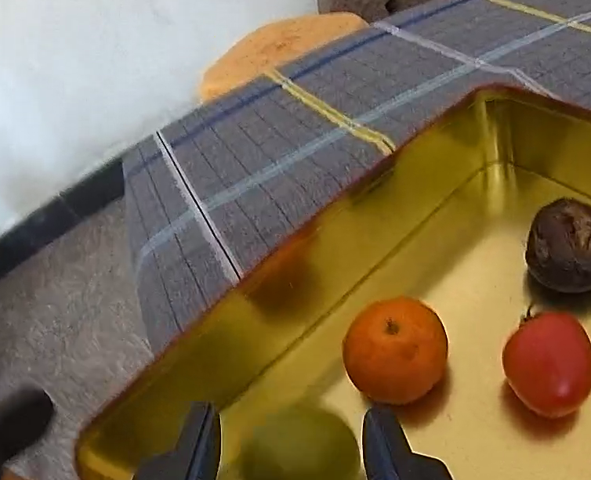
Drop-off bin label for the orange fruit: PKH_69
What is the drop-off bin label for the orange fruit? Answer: PKH_69
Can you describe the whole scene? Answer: A shiny tray holding several round fruits sits on a table covered with a checked cloth. Dark gripper fingers reach in from the bottom edge around a blurry green round item. A pale wall and a grey floor are visible behind and beside the table.
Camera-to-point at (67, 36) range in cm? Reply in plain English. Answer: From the lens, the point at (67, 36) is about 128.0 cm away.
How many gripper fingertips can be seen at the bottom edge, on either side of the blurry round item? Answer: Two.
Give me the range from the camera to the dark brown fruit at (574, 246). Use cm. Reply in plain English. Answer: The estimated depth of the dark brown fruit at (574, 246) from the camera is 15.4 cm.
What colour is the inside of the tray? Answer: The inside of the tray is a shiny gold colour.
